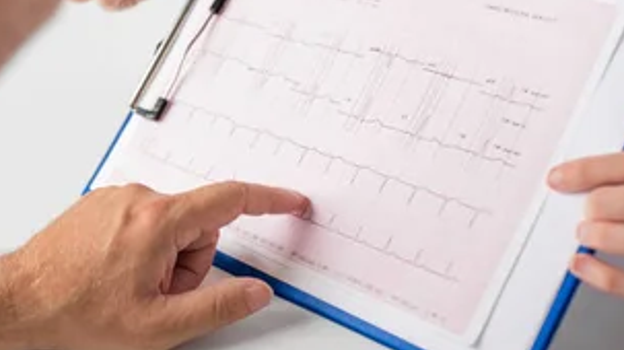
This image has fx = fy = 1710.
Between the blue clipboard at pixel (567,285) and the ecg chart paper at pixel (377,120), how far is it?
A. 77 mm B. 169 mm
B
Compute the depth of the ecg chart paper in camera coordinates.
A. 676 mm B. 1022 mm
B
